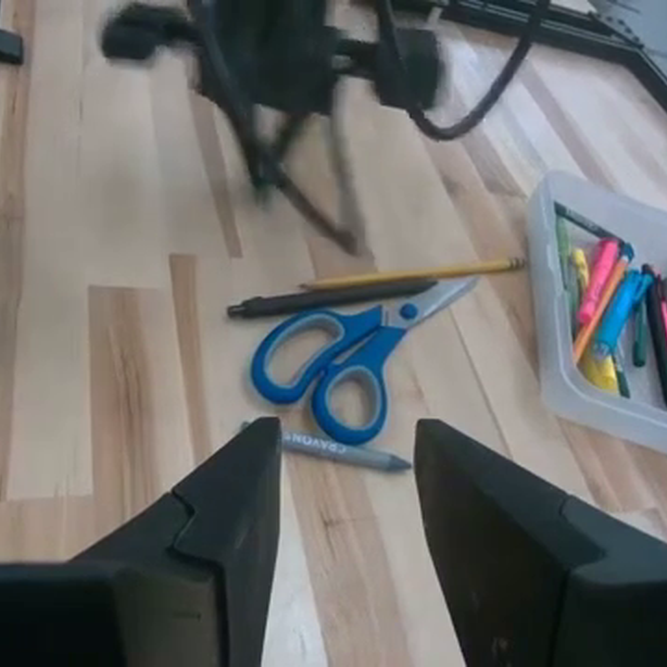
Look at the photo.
**If you scanned the image starting at its left edge, which would you reach last, the black pen seen at x=284, y=304 or the yellow pencil seen at x=503, y=265?
A) the black pen B) the yellow pencil**
B) the yellow pencil

**If someone pokes the right side of the scissors seen at x=367, y=332 from the camera's perspective, does it slide farther or closer with respect to the yellow pencil seen at x=503, y=265?
A) closer B) farther**
B) farther

**With view-space z negative in front of the camera, would the grey pen seen at x=301, y=443 or the yellow pencil seen at x=503, y=265 have a z of greater magnitude? Choose the yellow pencil seen at x=503, y=265 or the grey pen seen at x=301, y=443.
A) the grey pen B) the yellow pencil**
B) the yellow pencil

**Trimming the image upward from its lower edge, which of the grey pen seen at x=301, y=443 or the scissors seen at x=367, y=332 is the last to be trimmed off?
A) the grey pen B) the scissors**
B) the scissors

**In a Cartesian frame with y pointing up over the image, would subtracting the y of the yellow pencil seen at x=503, y=265 from the y of the grey pen seen at x=301, y=443 give a positive or negative number?
A) negative B) positive**
A) negative

